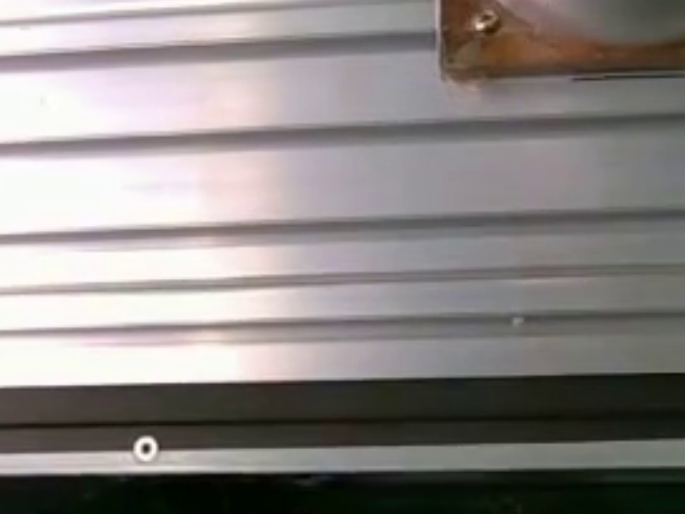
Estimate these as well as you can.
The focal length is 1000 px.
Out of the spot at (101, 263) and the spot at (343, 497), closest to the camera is the spot at (343, 497).
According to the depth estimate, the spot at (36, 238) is 43.3cm from the camera.
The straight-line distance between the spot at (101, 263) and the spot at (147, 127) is 6.0cm.
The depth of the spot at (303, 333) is 39.5cm.
